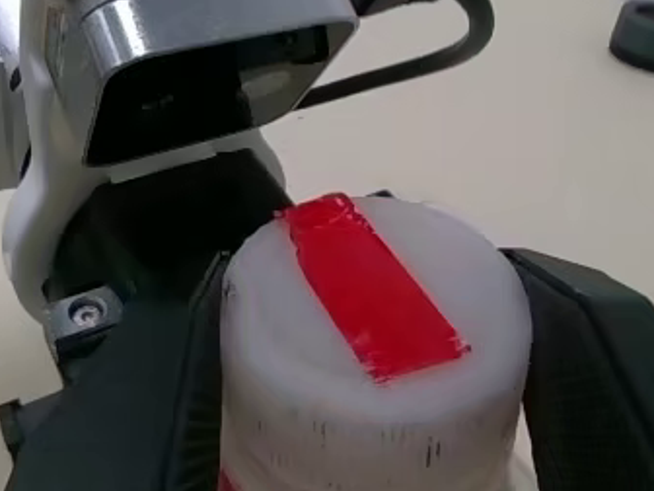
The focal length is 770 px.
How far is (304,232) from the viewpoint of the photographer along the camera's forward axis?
0.10 m

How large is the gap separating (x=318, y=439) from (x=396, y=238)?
2.8 centimetres

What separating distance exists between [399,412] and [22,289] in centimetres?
13.6

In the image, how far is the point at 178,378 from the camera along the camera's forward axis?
0.233 ft

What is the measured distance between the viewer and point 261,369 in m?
0.09

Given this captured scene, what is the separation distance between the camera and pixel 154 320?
80 mm

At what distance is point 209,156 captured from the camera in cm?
17.6

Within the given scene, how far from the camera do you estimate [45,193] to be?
16.8 centimetres

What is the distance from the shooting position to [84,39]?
0.11 metres

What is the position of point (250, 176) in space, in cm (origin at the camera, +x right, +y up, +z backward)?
(-1.8, 1.6, -17.5)

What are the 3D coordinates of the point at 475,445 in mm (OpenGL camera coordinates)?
(17, -22, -88)

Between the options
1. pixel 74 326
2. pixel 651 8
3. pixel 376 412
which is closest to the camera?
pixel 376 412

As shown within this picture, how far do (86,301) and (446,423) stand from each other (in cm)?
9.6

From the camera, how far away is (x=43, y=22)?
4.55 inches

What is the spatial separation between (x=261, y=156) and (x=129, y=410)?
0.12m

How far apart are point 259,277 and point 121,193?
80 mm

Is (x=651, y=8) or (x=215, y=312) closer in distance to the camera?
(x=215, y=312)

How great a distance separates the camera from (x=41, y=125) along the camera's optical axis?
155 millimetres

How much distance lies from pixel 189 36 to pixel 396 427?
0.195 ft

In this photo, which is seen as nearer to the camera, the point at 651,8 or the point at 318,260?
the point at 318,260

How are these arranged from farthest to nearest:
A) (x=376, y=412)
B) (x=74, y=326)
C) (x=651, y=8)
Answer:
(x=651, y=8), (x=74, y=326), (x=376, y=412)

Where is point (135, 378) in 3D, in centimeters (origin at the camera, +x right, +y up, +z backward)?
(-1.8, -1.2, -7.0)

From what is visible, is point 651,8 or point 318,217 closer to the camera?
point 318,217
